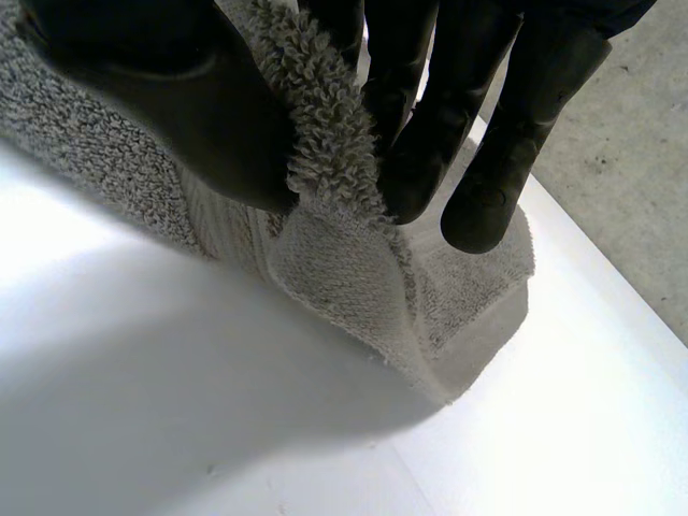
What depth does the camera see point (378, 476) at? about 0.153 meters
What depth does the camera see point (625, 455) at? about 0.265 meters
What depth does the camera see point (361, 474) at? about 0.150 meters
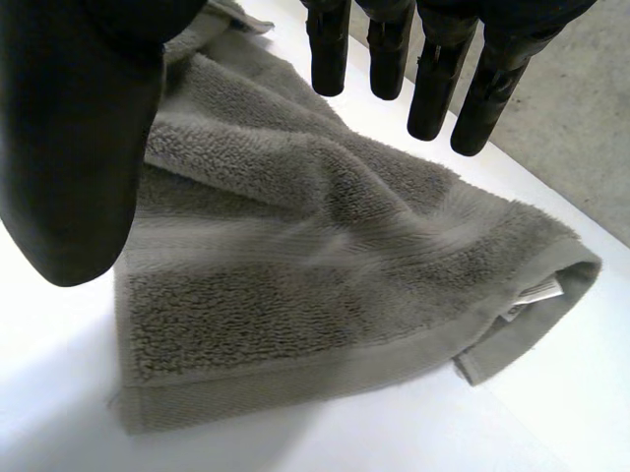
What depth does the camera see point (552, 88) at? about 0.609 meters
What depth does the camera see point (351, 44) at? about 0.713 meters
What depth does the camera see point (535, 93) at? about 0.624 meters
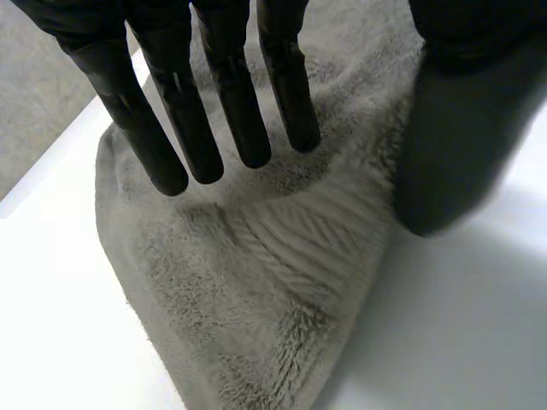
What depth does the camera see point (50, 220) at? about 0.356 meters
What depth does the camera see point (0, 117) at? about 0.545 meters
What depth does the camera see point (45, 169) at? about 0.506 meters
